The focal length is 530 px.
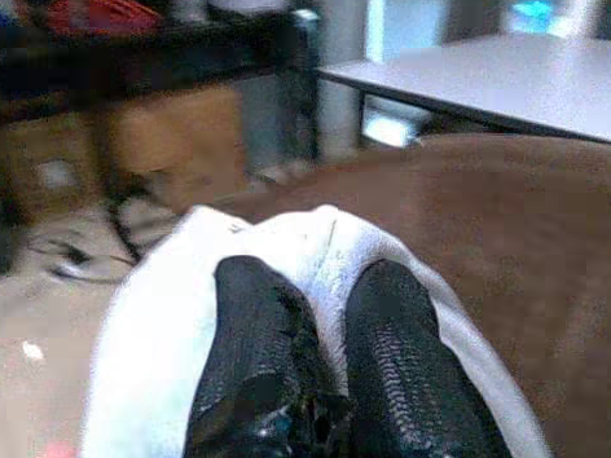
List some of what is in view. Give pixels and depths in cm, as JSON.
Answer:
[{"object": "pillow", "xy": [140, 415], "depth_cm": 9.1}]

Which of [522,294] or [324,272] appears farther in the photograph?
[522,294]

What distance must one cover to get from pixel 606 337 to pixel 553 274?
7.5 centimetres

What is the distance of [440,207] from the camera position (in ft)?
2.077

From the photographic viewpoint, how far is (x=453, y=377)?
0.064 m

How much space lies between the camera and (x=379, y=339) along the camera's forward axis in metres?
0.069

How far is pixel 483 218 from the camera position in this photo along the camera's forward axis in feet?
2.000

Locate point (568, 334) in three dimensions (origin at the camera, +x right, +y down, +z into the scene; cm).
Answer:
(26.5, 10.6, 54.5)

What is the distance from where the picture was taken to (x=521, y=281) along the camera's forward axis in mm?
577

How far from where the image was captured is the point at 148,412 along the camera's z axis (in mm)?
91

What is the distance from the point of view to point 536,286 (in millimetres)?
568

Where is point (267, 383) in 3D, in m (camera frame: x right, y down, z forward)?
(-0.004, 0.018, 0.061)

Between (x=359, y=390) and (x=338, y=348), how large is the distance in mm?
12

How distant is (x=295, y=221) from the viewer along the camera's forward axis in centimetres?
9.9

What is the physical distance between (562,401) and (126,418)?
1.824 ft

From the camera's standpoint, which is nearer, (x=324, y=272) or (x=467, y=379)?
(x=467, y=379)

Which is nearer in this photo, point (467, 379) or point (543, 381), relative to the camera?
point (467, 379)

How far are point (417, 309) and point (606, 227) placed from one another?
553 mm
